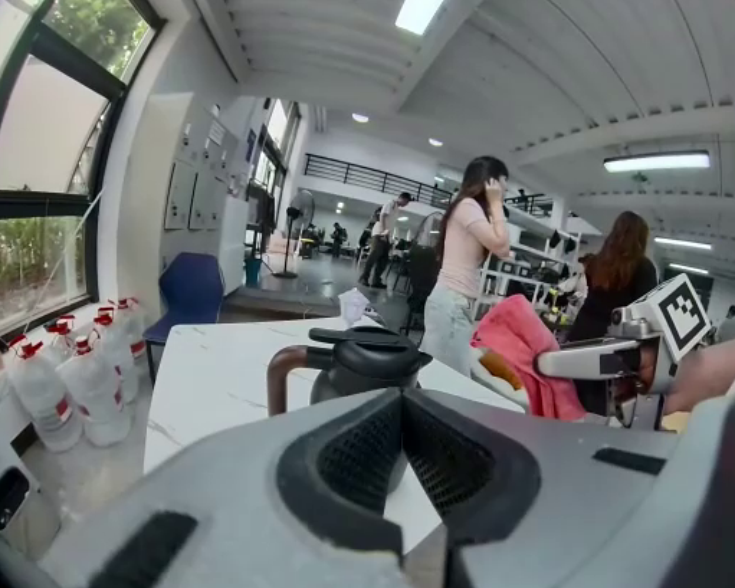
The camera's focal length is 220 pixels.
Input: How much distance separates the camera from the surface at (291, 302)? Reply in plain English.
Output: Along the camera's viewing axis, the surface at (291, 302) is 2497 mm out.
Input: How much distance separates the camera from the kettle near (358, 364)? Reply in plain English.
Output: Along the camera's viewing axis, the kettle near (358, 364) is 194 mm out.
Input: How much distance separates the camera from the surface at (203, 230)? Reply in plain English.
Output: Along the camera's viewing axis, the surface at (203, 230) is 1583 mm out.
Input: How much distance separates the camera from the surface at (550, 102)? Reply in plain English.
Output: Along the camera's viewing axis, the surface at (550, 102) is 1243 mm out.
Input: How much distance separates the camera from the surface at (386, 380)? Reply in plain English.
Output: Along the camera's viewing axis, the surface at (386, 380) is 190 mm out.
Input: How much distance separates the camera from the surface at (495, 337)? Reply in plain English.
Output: Along the camera's viewing axis, the surface at (495, 337) is 208 mm out.
